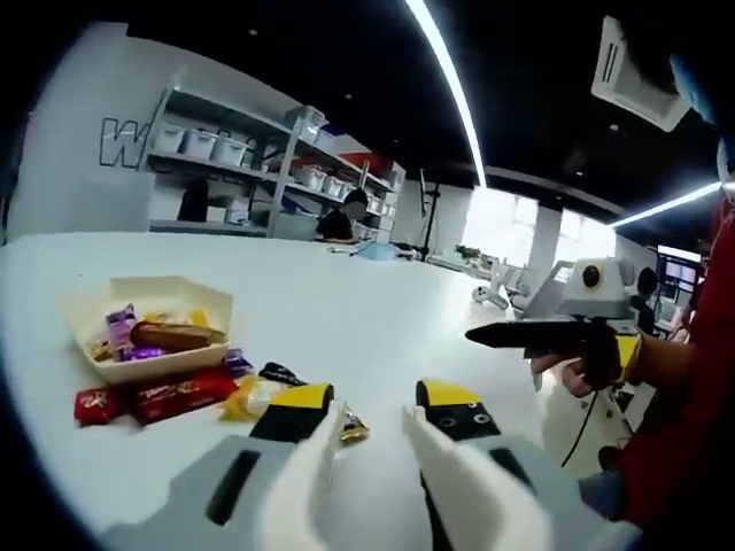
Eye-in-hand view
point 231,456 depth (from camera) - 5cm
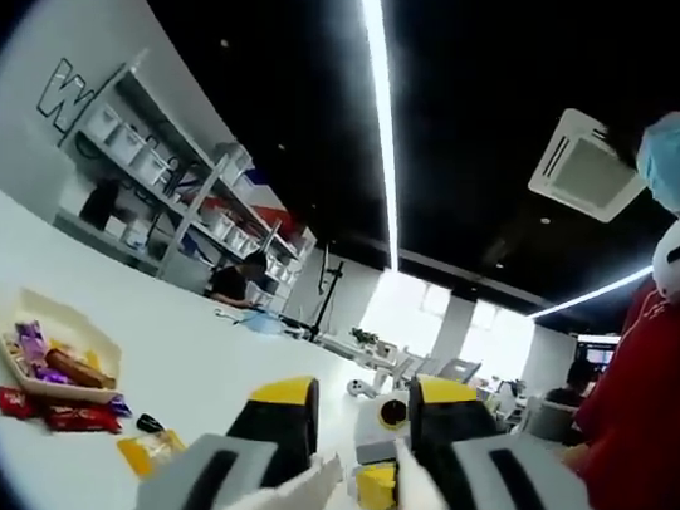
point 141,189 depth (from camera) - 188cm
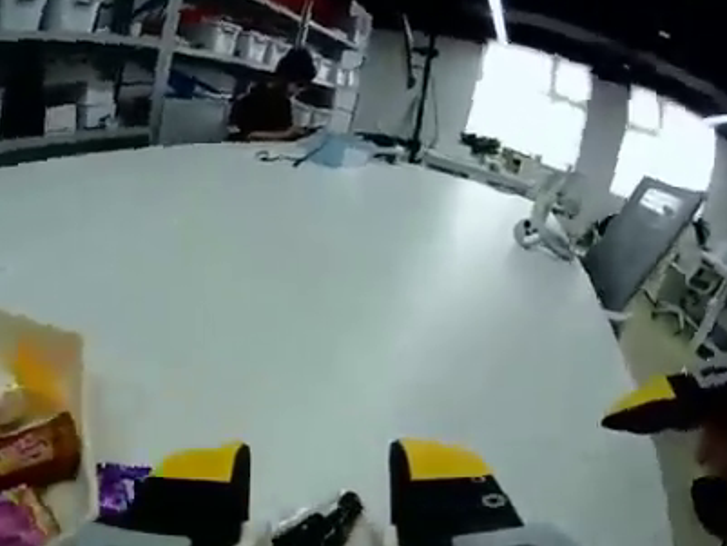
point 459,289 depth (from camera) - 42cm
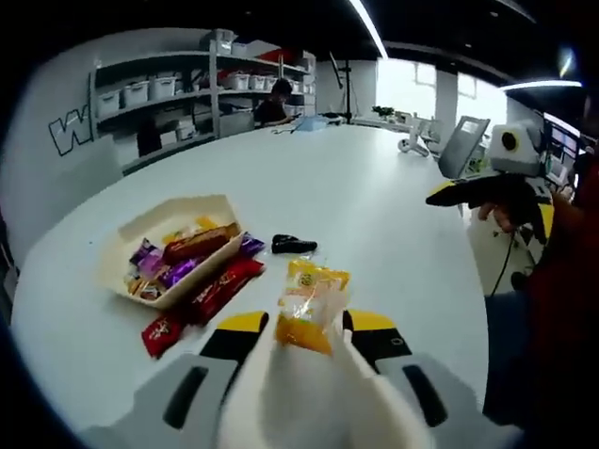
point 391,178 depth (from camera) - 41cm
